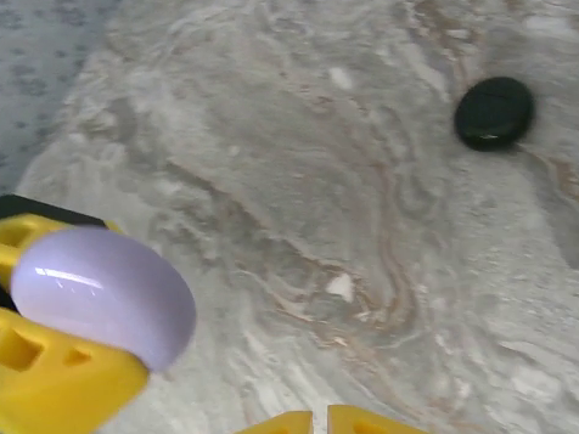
Input: Check whether the width of the black round disc at <495, 112> is under 9 cm. Answer yes or no.
Output: yes
Input: From where this photo was taken, how far away is the black round disc at <495, 112>? Give it in cm. Digits only.
Output: 29.0
